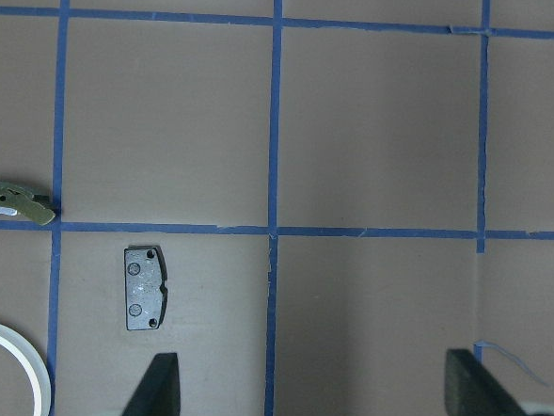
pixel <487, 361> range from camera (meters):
0.506
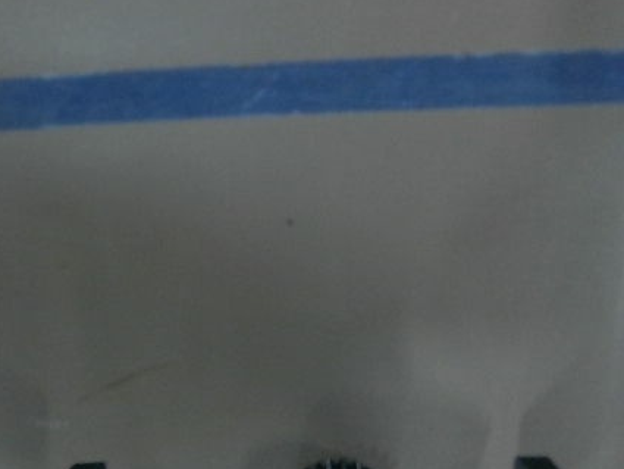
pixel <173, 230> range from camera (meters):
0.138
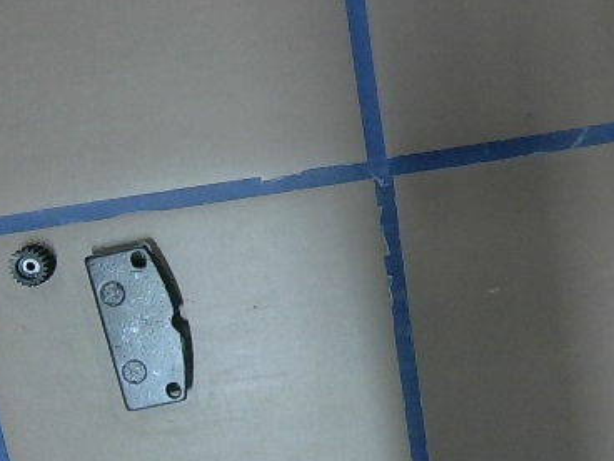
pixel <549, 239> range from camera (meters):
0.408
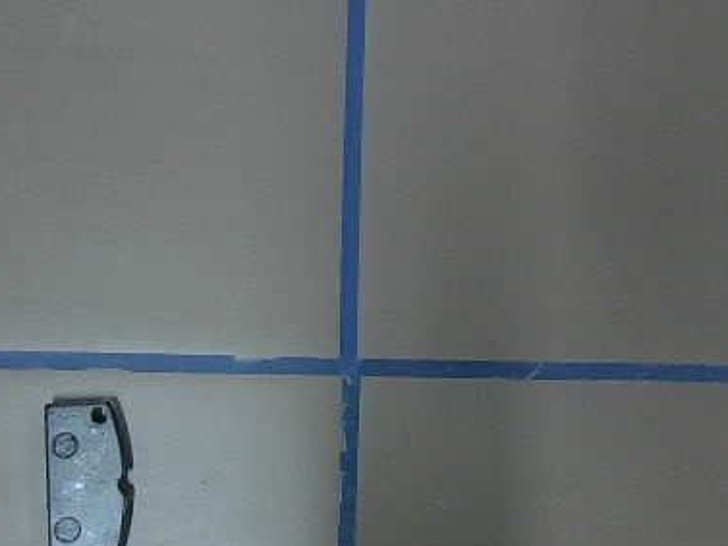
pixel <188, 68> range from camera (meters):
0.497
